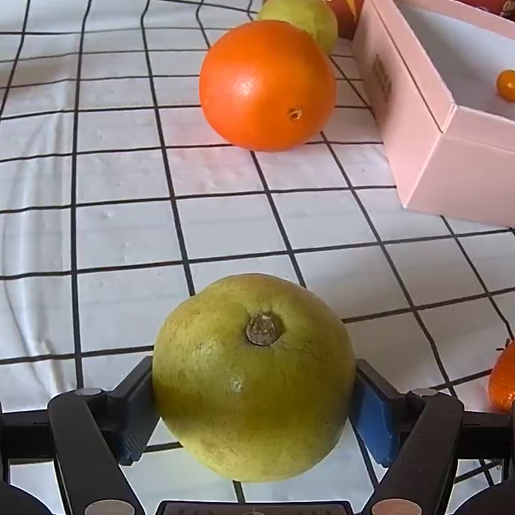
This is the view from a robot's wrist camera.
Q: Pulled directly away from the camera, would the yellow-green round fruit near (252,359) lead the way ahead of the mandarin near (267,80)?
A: no
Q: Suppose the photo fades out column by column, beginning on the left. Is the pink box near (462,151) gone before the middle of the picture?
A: no
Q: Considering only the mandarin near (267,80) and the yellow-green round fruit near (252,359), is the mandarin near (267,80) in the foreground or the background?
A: the background
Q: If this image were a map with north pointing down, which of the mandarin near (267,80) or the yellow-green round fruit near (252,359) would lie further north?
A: the yellow-green round fruit
